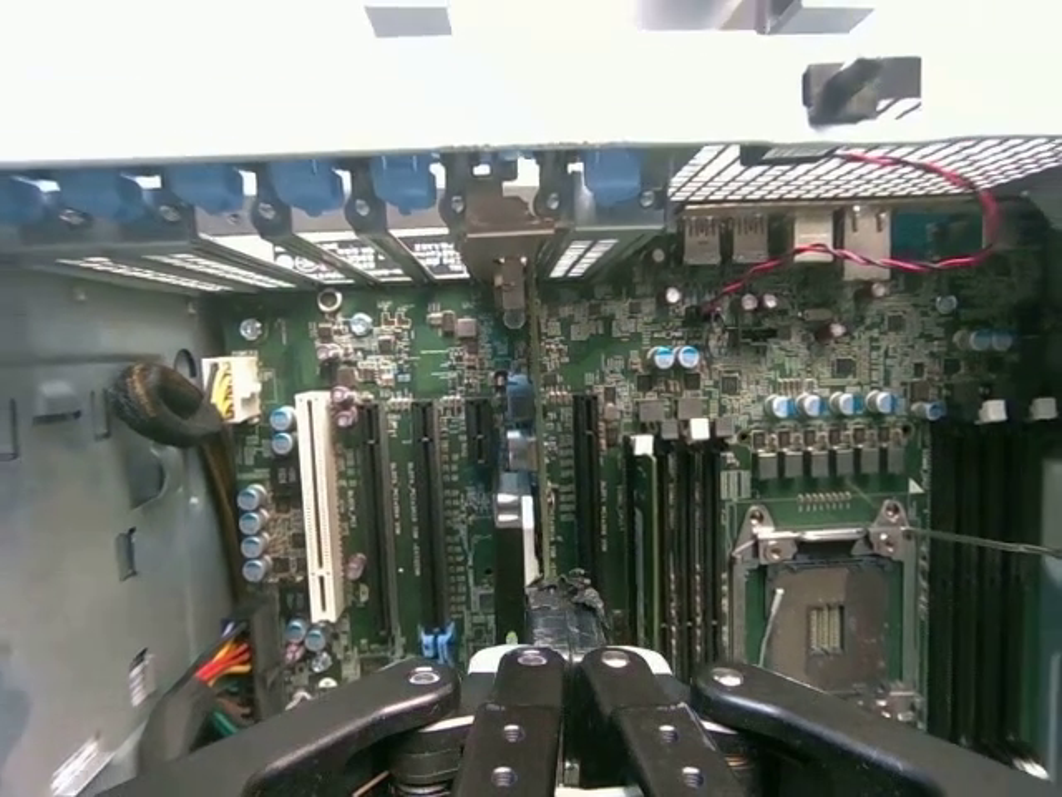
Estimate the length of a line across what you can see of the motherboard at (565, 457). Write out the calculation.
Physical size ~ 27.5 cm
Edges: (237, 445), (932, 472)
Size in the image = sqrt((932 - 237)**2 + (472 - 445)**2) = 696 px
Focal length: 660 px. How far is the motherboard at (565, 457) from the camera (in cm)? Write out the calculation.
Distance = focal length * physical size / size in the image = 660 * 27.5 / 696 = 26.1 cm
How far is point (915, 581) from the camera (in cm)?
26.4
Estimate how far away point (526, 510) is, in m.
0.188
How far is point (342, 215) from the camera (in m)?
0.141
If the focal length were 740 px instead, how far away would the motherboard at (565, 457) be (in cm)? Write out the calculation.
Distance = focal length * physical size / size in the image = 740 * 27.5 / 696 = 29.2 cm
